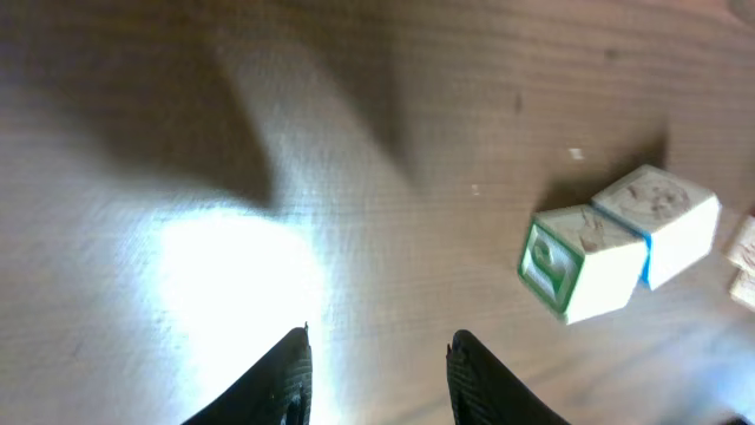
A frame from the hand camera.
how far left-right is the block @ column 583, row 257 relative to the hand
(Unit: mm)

Right: 70 mm.

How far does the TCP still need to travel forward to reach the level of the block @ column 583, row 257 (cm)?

4 cm.

